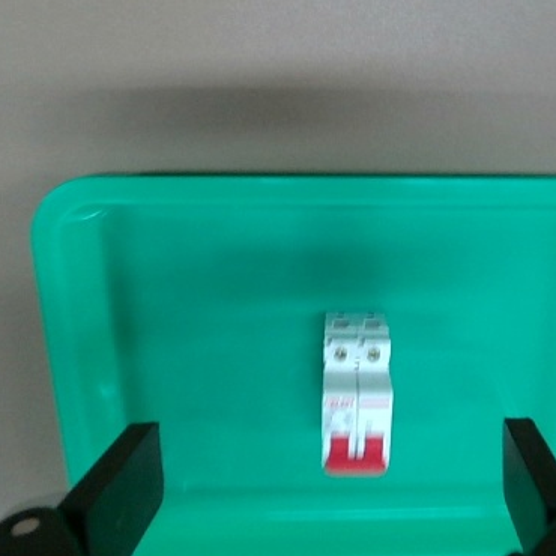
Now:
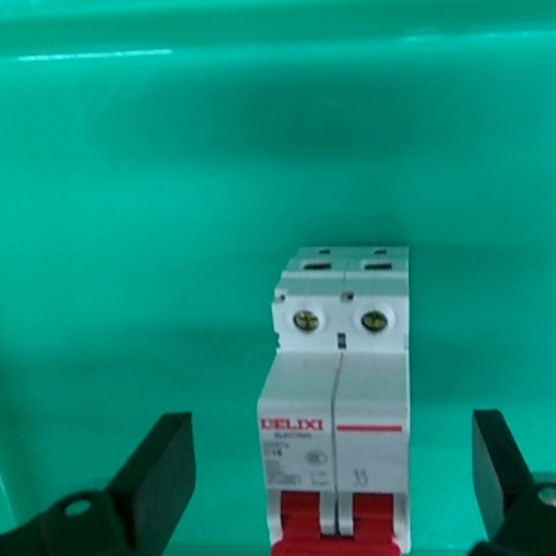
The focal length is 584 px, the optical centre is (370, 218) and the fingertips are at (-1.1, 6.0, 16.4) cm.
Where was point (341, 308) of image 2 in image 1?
[358, 349]
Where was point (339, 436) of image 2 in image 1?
[360, 409]
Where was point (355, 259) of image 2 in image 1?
[359, 319]
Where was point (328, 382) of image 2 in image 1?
[353, 383]
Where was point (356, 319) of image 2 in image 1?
[365, 354]
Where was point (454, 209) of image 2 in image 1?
[409, 293]
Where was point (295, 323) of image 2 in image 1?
[335, 356]
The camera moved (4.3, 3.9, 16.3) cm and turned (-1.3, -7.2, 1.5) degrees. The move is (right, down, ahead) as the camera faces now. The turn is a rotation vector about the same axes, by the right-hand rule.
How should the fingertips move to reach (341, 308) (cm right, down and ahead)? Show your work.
In image 1: (358, 349)
Lens distortion: small
Without the rotation = (358, 349) rotated by (1.3, 7.2, -1.5) degrees = (435, 335)
Parallax in x = 435 − 341 = 94 px
Pixels from centre = 435 − 370 = 65 px
Depth = (focal length × move right − pixels from centre × move ahead) / parallax = (584 × 4.3 − 65 × 16.3) / 94 = (2511.2 − 1059.5) / 94 = 1451.7 / 94 = 15.4 cm
Right of the camera = (x − centre x) × depth / focal length = (341 − 370) × 15.4 / 584 = -0.8 cm
Down from the camera = (y − centre y) × depth / focal length = (308 − 218) × 15.4 / 584 = 2.4 cm
From the fingertips = (right, down, depth) − fingertips = (-0.8, 2.4, 15.4) − (-1.1, 6.0, 16.4) = (0.3, -3.6, -1.0) cm
Between the fingers? no
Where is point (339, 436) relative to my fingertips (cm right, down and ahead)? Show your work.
In image 1: (360, 409)
Lens distortion: small
Without the rotation = (360, 409) rotated by (1.3, 7.2, -1.5) degrees = (438, 395)
Parallax in x = 438 − 339 = 99 px
Pixels from centre = 438 − 370 = 68 px
Depth = (focal length × move right − pixels from centre × move ahead) / parallax = (584 × 4.3 − 68 × 16.3) / 99 = (2511.2 − 1108.4) / 99 = 1402.8 / 99 = 14.2 cm
Right of the camera = (x − centre x) × depth / focal length = (339 − 370) × 14.2 / 584 = -0.8 cm
Down from the camera = (y − centre y) × depth / focal length = (436 − 218) × 14.2 / 584 = 5.3 cm
From the fingertips = (right, down, depth) − fingertips = (-0.8, 5.3, 14.2) − (-1.1, 6.0, 16.4) = (0.3, -0.7, -2.2) cm
Between the fingers? yes
